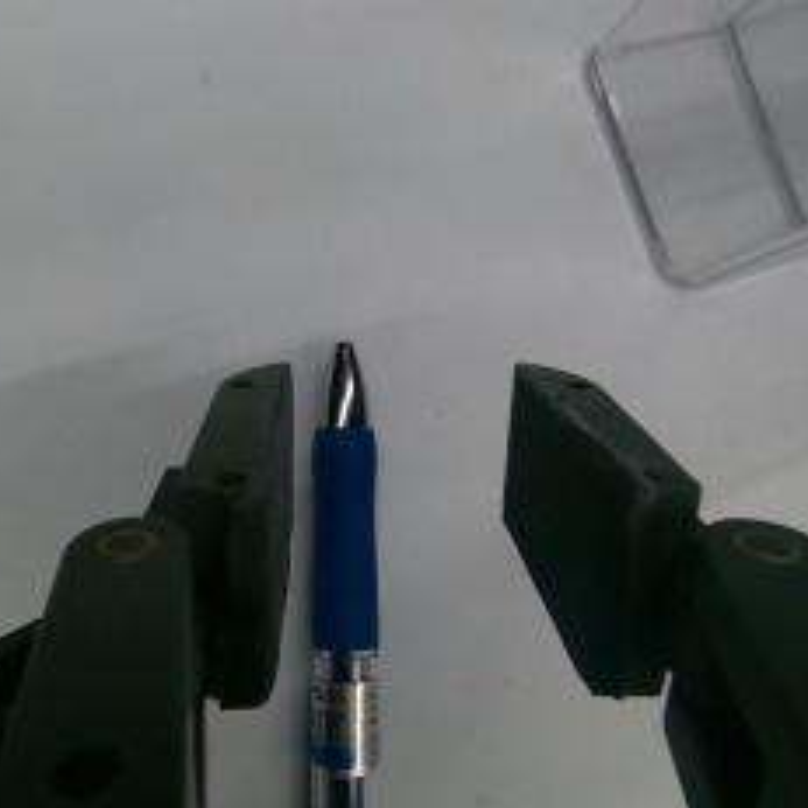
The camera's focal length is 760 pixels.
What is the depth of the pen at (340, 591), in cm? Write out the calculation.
Physical size ≈ 1.1 cm
Endpoints: (313, 591), (376, 591)
Size in the image = 376 - 313 = 63 px
Distance = focal length × physical size / size in the image = 760 × 1.1 / 63 = 13.3 cm
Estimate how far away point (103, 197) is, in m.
0.141
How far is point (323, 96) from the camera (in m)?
0.155
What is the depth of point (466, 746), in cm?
14.5
